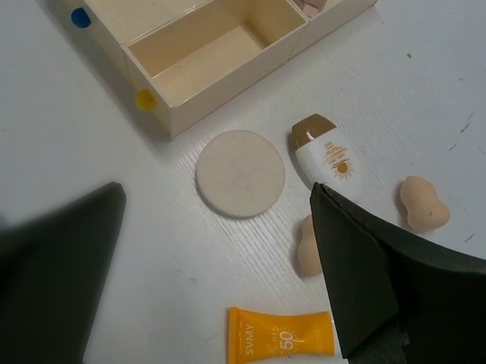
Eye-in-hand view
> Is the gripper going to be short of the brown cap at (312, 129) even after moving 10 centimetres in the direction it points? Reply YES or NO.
YES
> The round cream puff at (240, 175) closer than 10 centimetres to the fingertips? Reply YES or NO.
NO
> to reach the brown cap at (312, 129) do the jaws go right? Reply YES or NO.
YES
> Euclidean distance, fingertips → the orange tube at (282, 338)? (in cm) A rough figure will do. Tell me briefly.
About 20 centimetres.
